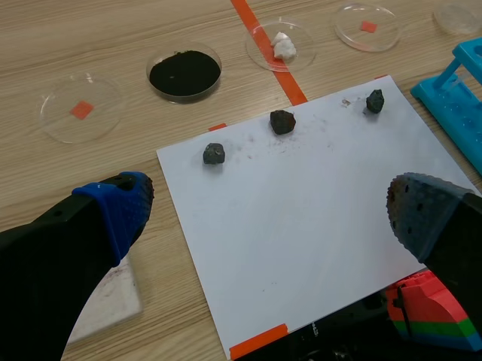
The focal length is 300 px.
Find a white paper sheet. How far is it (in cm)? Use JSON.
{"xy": [291, 241], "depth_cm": 27.8}
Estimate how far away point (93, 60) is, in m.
0.36
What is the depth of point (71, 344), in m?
0.23
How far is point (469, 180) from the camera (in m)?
0.31
